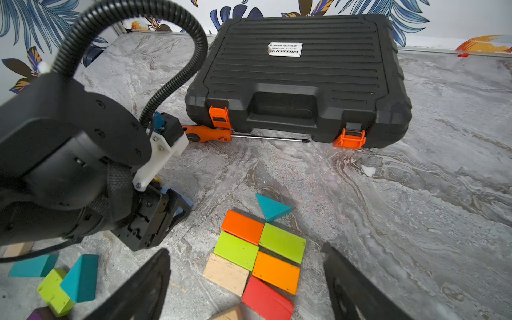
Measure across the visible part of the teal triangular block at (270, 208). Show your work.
True span ≈ 3.1 cm
Endpoints: (266, 221), (274, 200)
Span in the image = sqrt((274 - 266)^2 + (221 - 200)^2) = 22 px
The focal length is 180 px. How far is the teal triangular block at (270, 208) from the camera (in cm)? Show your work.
Distance from the camera = focal length * true span / span in the image = 180 * 3.1 / 22 = 25.4 cm
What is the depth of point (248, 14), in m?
0.524
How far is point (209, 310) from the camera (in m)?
0.237
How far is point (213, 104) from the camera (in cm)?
32.0
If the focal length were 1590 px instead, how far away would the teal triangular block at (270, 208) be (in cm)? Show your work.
Distance from the camera = focal length * true span / span in the image = 1590 * 3.1 / 22 = 224.0 cm
